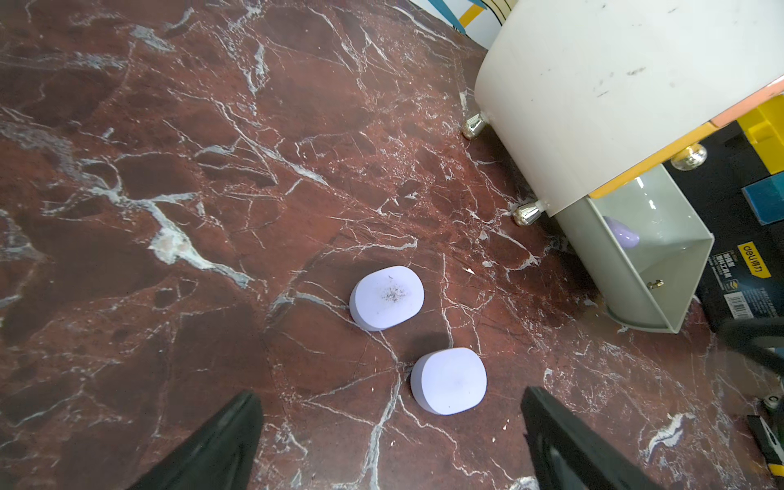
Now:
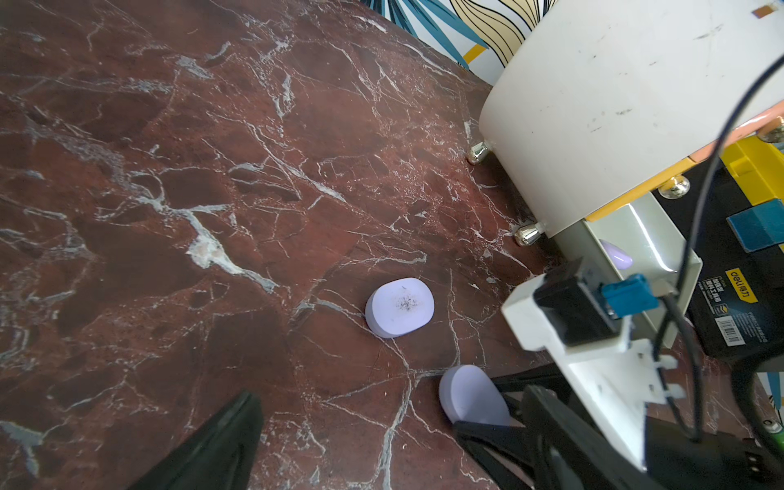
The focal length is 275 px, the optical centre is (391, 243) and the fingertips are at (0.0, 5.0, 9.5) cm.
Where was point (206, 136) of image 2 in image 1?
[168, 117]
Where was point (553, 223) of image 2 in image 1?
[555, 201]
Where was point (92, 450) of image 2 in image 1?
[48, 466]
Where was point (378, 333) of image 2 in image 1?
[364, 326]
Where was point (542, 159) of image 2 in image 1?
[542, 130]
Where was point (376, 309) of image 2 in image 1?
[360, 302]
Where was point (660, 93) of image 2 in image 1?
[679, 47]
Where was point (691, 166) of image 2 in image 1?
[711, 132]
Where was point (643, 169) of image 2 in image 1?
[656, 138]
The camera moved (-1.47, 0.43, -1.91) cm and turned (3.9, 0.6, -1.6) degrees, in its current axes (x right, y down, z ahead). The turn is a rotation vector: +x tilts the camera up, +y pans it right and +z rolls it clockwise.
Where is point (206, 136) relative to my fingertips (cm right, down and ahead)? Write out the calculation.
Match in image 1: (168, 117)
Lens distortion: small
Without the rotation = (168, 117) rotated by (-3.9, -0.6, 1.6) degrees = (173, 132)
Parallax in x = 173 - 206 = -33 px
Pixels from centre = 173 - 391 = -218 px
Depth = (focal length · move right - pixels from centre · move ahead) / parallax = (275 · (-1.47) - (-218) · (-1.91)) / (-33) = (-404.25 - 416.38) / (-33) = -820.63 / (-33) = 24.9 cm
Right of the camera ≈ -16.8 cm
Down from the camera ≈ -9.0 cm
From the fingertips = (right, down, depth) - fingertips = (-16.8, -9.0, 24.9) - (0.0, 5.0, 9.5) = (-16.8, -14.0, 15.4) cm
Would the fingertips close on that exact spot? no
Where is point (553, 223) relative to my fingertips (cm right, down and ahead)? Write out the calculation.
Match in image 1: (555, 201)
Lens distortion: small
Without the rotation = (555, 201) rotated by (-3.9, -0.6, 1.6) degrees = (551, 225)
Parallax in x = 551 - 553 = -2 px, too small to triangulate
Estimated depth ≈ 28.9 cm
Right of the camera = (x - centre x) · depth / focal length = (553 - 391) · 28.9 / 275 = 17.0 cm
Down from the camera = (y - centre y) · depth / focal length = (223 - 243) · 28.9 / 275 = -2.1 cm
From the fingertips = (right, down, depth) - fingertips = (17.0, -2.1, 28.9) - (0.0, 5.0, 9.5) = (17.0, -7.1, 19.4) cm
Would the fingertips close on that exact spot? no
